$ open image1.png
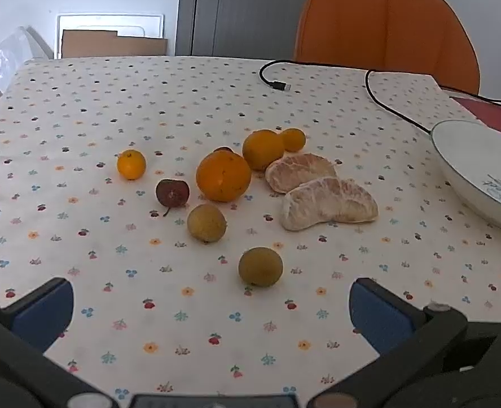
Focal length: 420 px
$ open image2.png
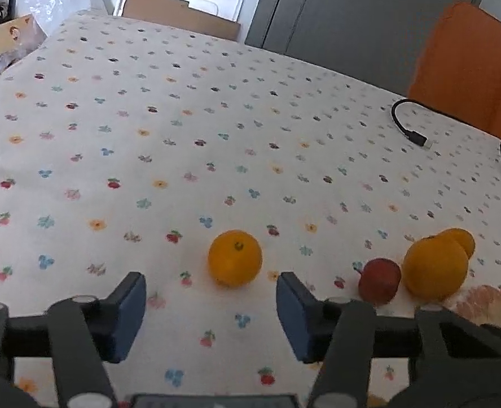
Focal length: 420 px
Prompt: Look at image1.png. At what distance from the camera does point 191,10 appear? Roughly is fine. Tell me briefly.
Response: 1.65 meters, roughly.

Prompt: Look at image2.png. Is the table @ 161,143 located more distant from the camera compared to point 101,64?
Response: No.

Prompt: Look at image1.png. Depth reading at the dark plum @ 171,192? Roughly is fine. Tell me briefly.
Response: Roughly 0.32 meters.

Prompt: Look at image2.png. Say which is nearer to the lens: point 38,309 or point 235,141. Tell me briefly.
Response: Looks like point 38,309.

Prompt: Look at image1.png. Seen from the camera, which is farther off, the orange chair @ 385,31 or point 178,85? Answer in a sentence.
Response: The orange chair @ 385,31 is the farther one.

